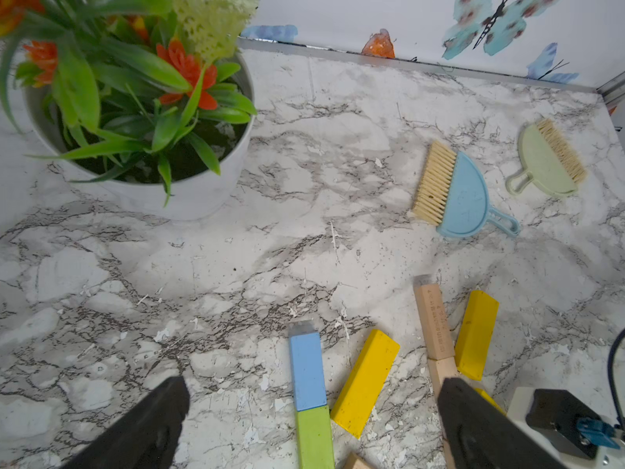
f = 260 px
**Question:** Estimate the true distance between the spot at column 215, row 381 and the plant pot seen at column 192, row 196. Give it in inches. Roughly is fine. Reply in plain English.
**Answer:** The spot at column 215, row 381 and the plant pot seen at column 192, row 196 sit about 6 in from each other.

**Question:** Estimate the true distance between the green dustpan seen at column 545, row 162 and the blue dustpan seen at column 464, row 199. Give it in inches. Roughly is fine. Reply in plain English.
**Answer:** The green dustpan seen at column 545, row 162 and the blue dustpan seen at column 464, row 199 sit about 7 in from each other.

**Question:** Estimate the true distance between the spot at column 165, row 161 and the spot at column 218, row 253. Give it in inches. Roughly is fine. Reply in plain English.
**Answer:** The spot at column 165, row 161 and the spot at column 218, row 253 sit about 6 in from each other.

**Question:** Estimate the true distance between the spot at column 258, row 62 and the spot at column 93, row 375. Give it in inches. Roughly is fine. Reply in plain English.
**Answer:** The spot at column 258, row 62 and the spot at column 93, row 375 sit about 14 in from each other.

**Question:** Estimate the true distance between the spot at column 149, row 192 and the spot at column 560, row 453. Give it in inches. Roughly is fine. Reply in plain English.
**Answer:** The spot at column 149, row 192 and the spot at column 560, row 453 sit about 14 in from each other.

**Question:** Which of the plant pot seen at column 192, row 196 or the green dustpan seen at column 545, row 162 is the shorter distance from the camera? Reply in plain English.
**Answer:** Out of the plant pot seen at column 192, row 196 and the green dustpan seen at column 545, row 162, closest to the camera is the plant pot.

